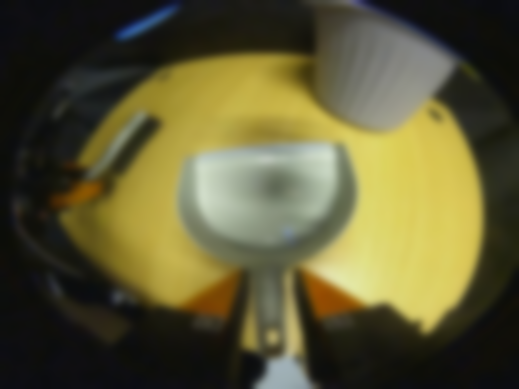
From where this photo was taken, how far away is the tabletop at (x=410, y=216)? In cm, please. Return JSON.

{"result_cm": 16}

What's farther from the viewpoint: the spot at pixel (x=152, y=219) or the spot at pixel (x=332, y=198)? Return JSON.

{"result": "spot at pixel (x=152, y=219)"}

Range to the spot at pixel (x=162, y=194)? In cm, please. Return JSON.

{"result_cm": 21}

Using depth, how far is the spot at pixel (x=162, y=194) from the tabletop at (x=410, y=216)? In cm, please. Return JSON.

{"result_cm": 33}

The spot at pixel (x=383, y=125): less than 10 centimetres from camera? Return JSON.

{"result": false}

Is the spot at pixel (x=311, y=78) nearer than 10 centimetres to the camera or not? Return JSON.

{"result": false}

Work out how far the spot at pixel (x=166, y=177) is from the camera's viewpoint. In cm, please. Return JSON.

{"result_cm": 22}

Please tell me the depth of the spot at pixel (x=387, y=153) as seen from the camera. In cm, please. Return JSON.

{"result_cm": 19}

